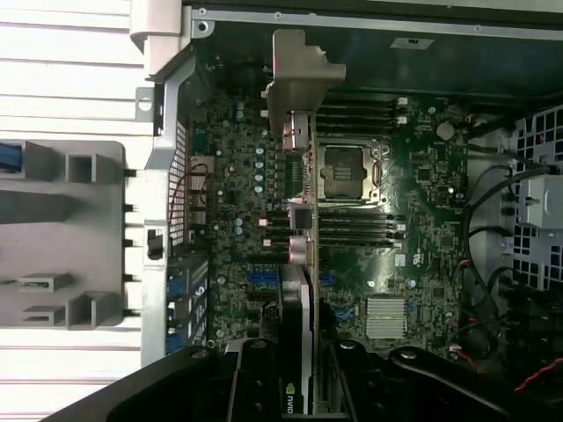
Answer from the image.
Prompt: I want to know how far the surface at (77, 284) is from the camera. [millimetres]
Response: 383

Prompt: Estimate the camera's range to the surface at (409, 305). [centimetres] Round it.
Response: 38

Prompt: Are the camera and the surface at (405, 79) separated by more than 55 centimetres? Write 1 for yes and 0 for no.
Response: 0

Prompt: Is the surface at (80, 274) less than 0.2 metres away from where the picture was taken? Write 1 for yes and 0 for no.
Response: 0

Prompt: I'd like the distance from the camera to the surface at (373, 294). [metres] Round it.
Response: 0.38

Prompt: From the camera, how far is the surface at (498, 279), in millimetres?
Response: 393

